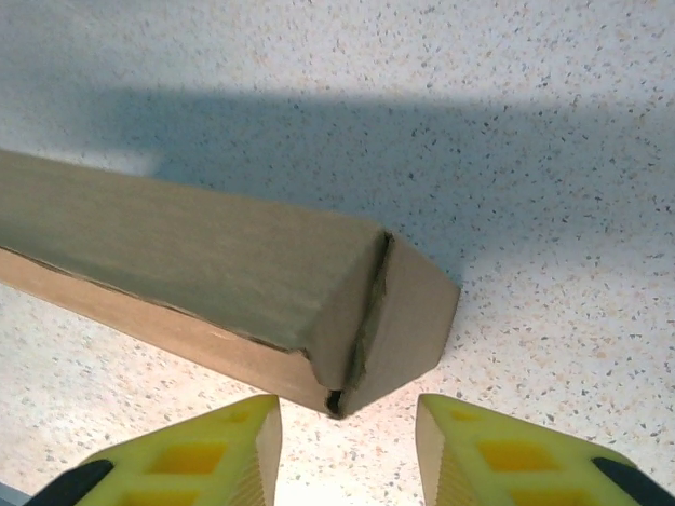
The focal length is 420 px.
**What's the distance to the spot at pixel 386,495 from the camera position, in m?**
0.252 m

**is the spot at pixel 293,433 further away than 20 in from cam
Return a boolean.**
False

